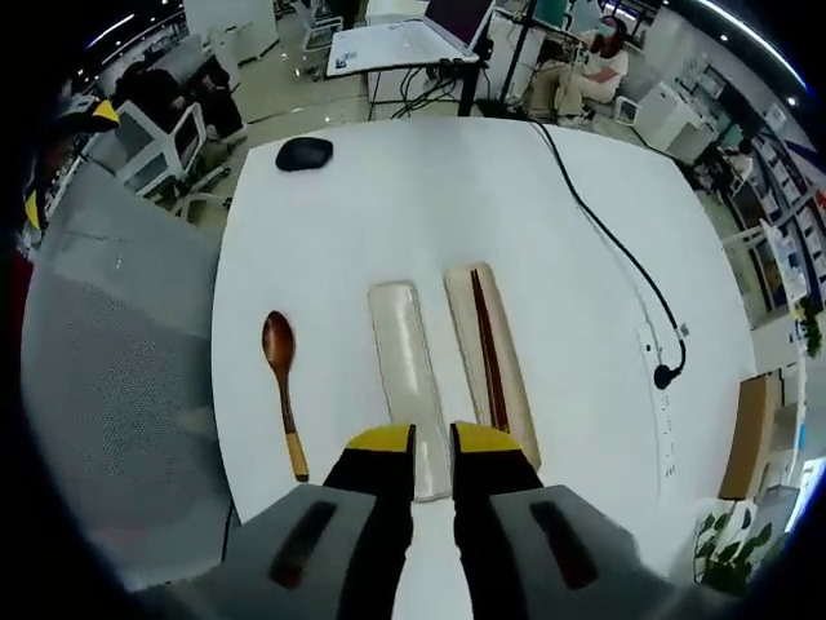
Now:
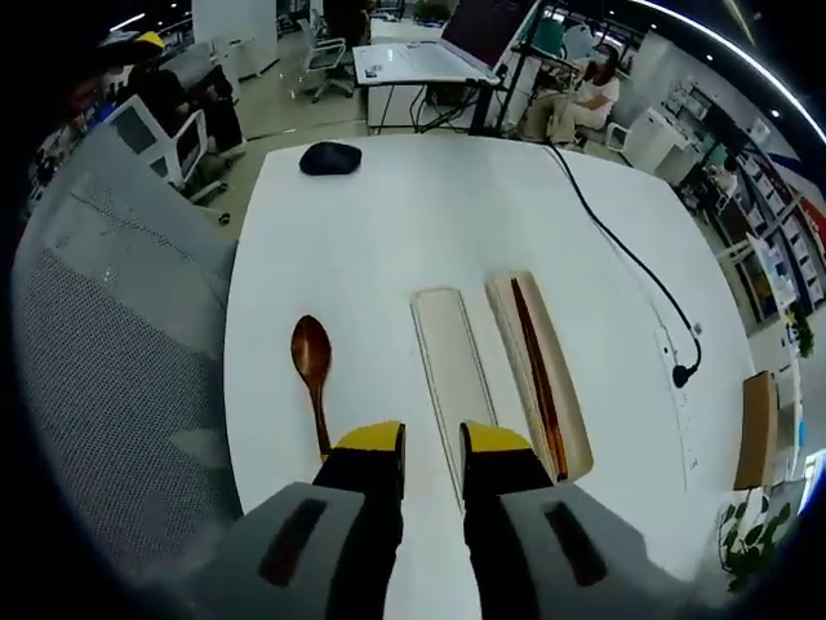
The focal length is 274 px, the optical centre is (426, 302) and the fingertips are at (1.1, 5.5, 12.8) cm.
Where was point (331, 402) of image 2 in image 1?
[295, 389]
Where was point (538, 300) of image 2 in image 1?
[495, 293]
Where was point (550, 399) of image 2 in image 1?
[500, 395]
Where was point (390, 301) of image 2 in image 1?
[350, 295]
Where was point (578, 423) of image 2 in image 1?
[528, 420]
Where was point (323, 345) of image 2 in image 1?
[288, 338]
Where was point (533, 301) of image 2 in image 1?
[491, 294]
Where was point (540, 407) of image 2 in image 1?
[490, 402]
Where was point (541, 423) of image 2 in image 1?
[490, 418]
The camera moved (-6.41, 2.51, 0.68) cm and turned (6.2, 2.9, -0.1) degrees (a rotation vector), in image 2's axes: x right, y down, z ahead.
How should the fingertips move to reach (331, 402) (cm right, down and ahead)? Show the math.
Same point in image 1: (295, 389)
Lens distortion: too large to triangulate
Depth by eye ≈ 23.3 cm
Right of the camera ≈ -8.9 cm
Down from the camera ≈ 9.4 cm
Offset = (right, down, depth) − fingertips = (-8.9, 9.4, 23.3) − (1.1, 5.5, 12.8) = (-10.0, 3.9, 10.5) cm
Would the fingertips close on that exact spot? no
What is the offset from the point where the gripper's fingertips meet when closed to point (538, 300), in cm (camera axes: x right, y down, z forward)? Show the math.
Same point in image 1: (495, 293)
Lens distortion: too large to triangulate
Depth by eye ≈ 28.7 cm
Right of the camera ≈ 12.5 cm
Down from the camera ≈ -0.3 cm
Offset = (right, down, depth) − fingertips = (12.5, -0.3, 28.7) − (1.1, 5.5, 12.8) = (11.4, -5.8, 15.9) cm
Would the fingertips close on that exact spot? no
